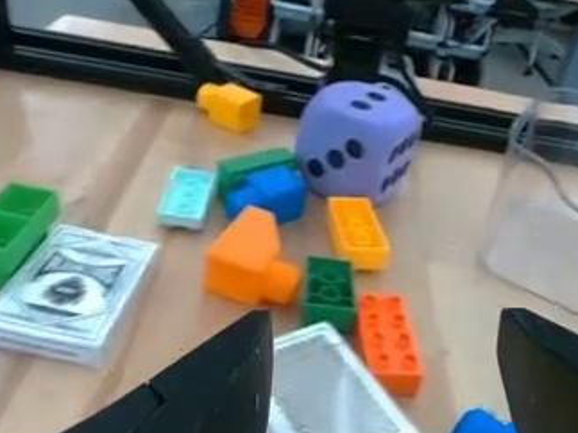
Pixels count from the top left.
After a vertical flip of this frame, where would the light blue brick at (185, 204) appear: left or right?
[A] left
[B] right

A

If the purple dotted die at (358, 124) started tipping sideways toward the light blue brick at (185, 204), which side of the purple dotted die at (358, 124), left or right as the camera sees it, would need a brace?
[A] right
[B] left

B

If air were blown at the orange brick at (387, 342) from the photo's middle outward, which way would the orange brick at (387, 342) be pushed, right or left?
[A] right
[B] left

A

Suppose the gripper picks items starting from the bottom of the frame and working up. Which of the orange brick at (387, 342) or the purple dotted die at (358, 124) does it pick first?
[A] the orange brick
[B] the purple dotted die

A

